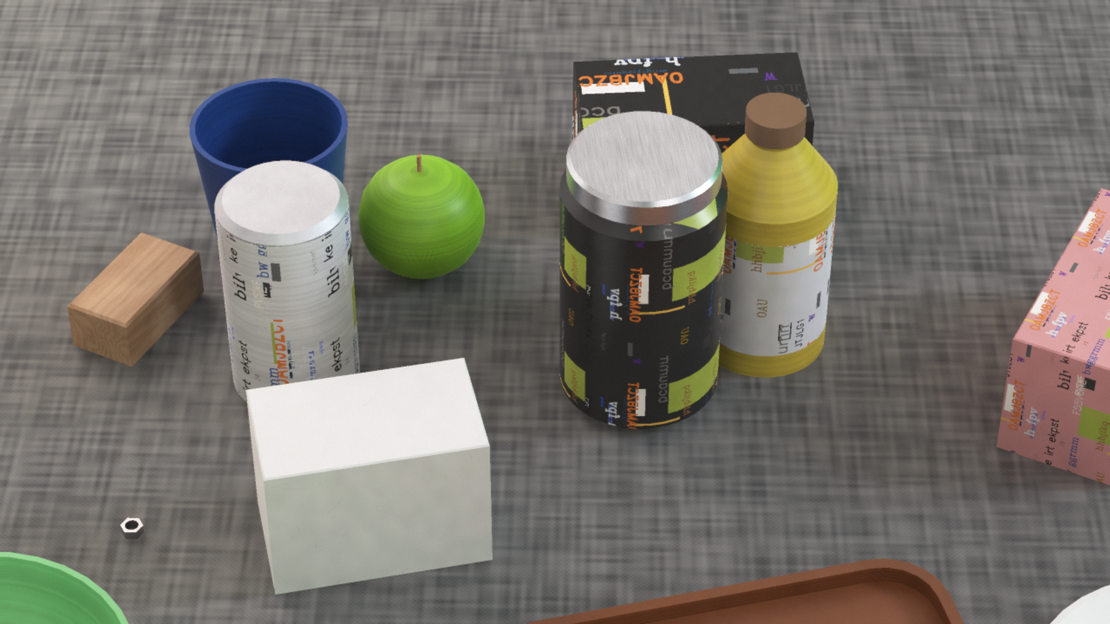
3D dist the block at (x=135, y=299) to the jar at (x=641, y=269) ... 0.3 m
camera depth of the bottle at (x=775, y=243) ... 1.3 m
d(the nut at (x=132, y=524), the bottle at (x=775, y=243)) ... 0.3 m
pixel (x=312, y=223) distance from pixel (x=838, y=562) ... 0.3 m
camera range to the nut at (x=132, y=524) ... 1.3 m
